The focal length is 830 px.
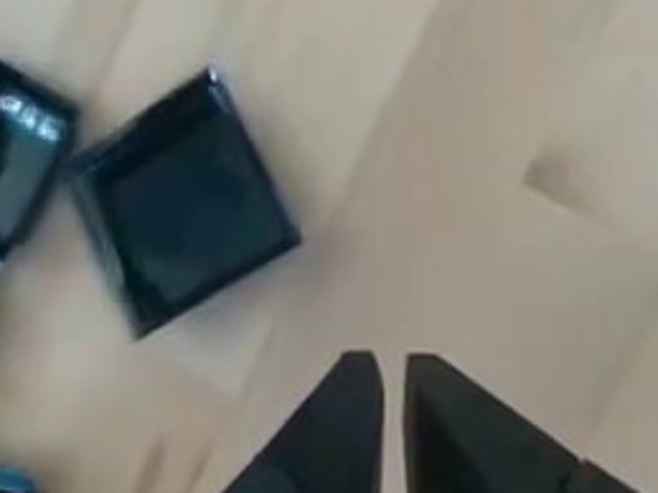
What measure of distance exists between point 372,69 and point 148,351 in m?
0.124

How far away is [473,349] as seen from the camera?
0.835 ft

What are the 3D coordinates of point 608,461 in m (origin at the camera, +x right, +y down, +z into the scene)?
(0.081, 0.062, 0.239)

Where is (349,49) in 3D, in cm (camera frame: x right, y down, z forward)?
(0.6, -6.6, 27.7)

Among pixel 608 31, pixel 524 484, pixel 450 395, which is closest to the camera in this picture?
pixel 524 484

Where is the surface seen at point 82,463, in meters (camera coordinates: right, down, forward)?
(-0.089, 0.079, 0.293)

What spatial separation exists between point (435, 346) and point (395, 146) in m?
0.066

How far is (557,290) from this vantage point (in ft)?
0.814

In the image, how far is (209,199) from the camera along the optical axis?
0.905 ft

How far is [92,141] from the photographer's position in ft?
1.000

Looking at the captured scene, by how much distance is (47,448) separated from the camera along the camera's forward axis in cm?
29.9

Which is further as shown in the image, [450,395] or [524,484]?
[450,395]

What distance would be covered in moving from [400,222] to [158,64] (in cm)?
10.8

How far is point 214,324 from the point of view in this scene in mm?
283

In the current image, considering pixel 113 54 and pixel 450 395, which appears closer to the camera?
pixel 450 395

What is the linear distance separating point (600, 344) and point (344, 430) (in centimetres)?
18.0

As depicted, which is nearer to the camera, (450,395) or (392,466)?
(450,395)

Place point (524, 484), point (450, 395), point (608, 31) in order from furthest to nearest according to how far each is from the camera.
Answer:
point (608, 31) > point (450, 395) > point (524, 484)

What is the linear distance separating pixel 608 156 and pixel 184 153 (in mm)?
136

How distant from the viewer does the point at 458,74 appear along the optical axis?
26.5cm

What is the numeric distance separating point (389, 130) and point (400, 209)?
2.6cm

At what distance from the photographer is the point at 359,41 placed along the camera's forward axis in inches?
10.89

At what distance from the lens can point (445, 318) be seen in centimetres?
25.8
